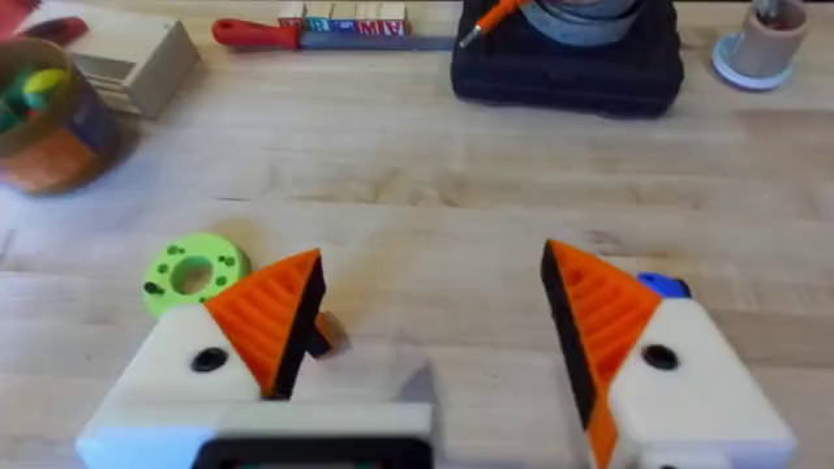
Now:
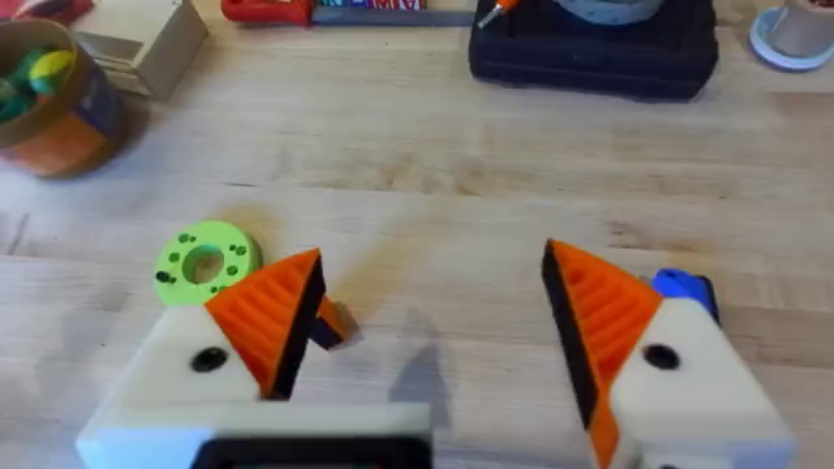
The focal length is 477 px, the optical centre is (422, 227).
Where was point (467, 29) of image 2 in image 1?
[448, 52]
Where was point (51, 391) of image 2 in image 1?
[32, 406]
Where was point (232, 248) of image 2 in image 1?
[221, 259]
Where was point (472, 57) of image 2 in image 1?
[454, 77]
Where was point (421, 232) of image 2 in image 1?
[408, 243]
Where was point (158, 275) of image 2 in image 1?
[146, 286]
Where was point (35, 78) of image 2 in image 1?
[28, 94]
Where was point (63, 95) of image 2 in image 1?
[55, 110]
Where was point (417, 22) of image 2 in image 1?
[401, 46]
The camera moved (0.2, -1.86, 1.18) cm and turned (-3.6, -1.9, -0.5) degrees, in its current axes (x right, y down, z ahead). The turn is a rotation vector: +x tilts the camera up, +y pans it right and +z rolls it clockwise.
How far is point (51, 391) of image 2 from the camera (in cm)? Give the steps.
Match in image 1: (32, 406)
Lens distortion: small
Corrected for the turn = (32, 406) rotated by (3.6, 1.9, 0.5) degrees = (64, 365)
Shift in y = 365 − 391 = -26 px
Pixels from centre = 365 − 227 = 138 px
Depth = (focal length × move down − pixels from centre × move ahead) / shift = (477 × (-1.86) − 138 × 1.18) / (-26) = (-887.22 − 162.84) / (-26) = -1050.06 / (-26) = 40.4 cm
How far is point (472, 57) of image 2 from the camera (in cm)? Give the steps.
Match in image 1: (454, 77)
Lens distortion: small
Corrected for the turn = (454, 77) rotated by (3.6, 1.9, 0.5) degrees = (472, 43)
Shift in y = 43 − 57 = -14 px
Pixels from centre = 43 − 227 = -184 px
Depth = (focal length × move down − pixels from centre × move ahead) / shift = (477 × (-1.86) − (-184) × 1.18) / (-14) = (-887.22 − (-217.12)) / (-14) = -670.1 / (-14) = 47.9 cm
